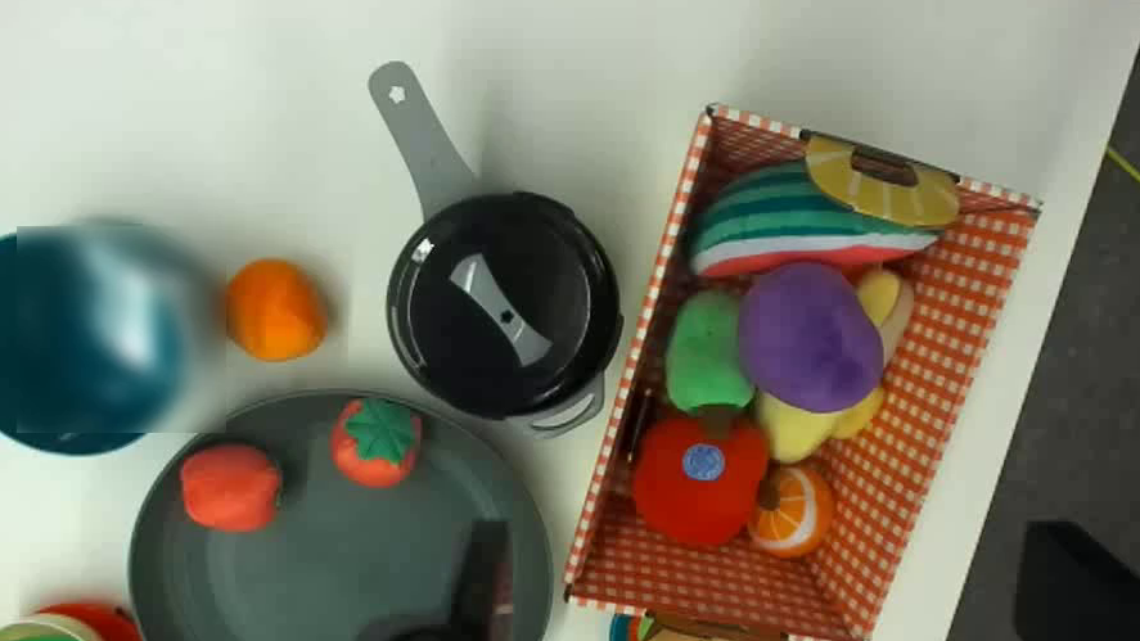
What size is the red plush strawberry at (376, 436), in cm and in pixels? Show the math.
Actual span: about 4.9 cm
Opposite edges: (360, 484), (388, 401)
Span in the image = sqrt((388 - 360)^2 + (484 - 401)^2) = 88 px
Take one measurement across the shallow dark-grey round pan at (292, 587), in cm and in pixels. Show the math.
Actual span: about 24.1 cm
Opposite edges: (130, 548), (541, 523)
Span in the image = sqrt((541 - 130)^2 + (548 - 523)^2) = 412 px
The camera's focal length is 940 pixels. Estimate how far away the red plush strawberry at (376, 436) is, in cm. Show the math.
Distance from the camera = focal length * actual span / span in the image = 940 * 4.9 / 88 = 52.3 cm
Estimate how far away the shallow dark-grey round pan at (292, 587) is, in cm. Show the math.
Distance from the camera = focal length * actual span / span in the image = 940 * 24.1 / 412 = 55.0 cm
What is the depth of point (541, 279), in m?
0.468
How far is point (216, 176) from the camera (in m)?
0.522
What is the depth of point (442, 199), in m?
0.467
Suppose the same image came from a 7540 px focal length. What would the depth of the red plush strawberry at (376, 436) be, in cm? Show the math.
Distance from the camera = focal length * actual span / span in the image = 7540 * 4.9 / 88 = 419.8 cm
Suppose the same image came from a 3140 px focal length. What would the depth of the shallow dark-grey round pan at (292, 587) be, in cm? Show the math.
Distance from the camera = focal length * actual span / span in the image = 3140 * 24.1 / 412 = 183.7 cm
